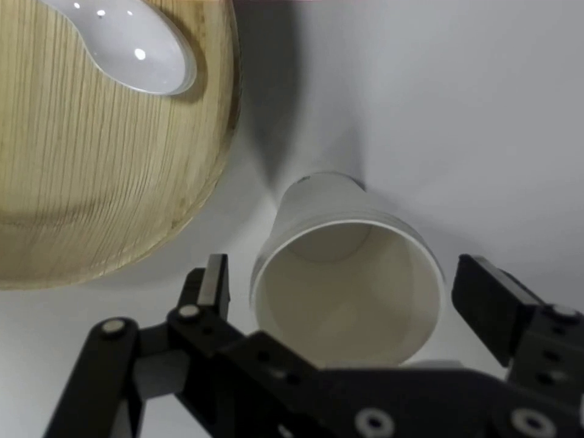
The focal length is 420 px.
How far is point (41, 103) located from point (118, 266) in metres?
0.095

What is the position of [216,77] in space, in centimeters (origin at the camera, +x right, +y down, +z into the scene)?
(-3.5, -6.5, 19.0)

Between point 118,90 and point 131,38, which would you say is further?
point 118,90

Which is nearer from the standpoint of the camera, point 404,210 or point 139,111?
point 139,111

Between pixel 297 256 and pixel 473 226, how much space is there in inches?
4.42

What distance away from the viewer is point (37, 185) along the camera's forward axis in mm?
226

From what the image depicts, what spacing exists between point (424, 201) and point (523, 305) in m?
0.145

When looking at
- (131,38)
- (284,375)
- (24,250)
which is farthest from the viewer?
(24,250)

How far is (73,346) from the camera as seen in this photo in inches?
11.90

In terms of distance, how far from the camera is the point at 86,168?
22.4 cm

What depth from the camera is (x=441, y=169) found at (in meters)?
0.257

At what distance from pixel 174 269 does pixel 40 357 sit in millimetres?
137

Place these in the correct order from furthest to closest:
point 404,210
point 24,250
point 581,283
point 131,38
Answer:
point 581,283, point 404,210, point 24,250, point 131,38

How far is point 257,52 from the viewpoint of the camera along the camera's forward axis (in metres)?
0.225

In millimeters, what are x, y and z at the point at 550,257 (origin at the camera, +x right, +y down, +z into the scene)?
(165, 25, 284)

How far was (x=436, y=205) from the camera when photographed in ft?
0.875

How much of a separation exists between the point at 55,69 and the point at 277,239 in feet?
0.474

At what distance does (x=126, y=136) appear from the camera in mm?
218

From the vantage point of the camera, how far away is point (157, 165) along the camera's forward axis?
0.729 feet

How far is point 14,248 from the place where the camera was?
228 mm

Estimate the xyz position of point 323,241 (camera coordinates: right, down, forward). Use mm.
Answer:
(19, 14, 264)

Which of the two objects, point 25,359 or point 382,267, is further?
point 25,359

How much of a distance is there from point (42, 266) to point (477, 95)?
0.262 m
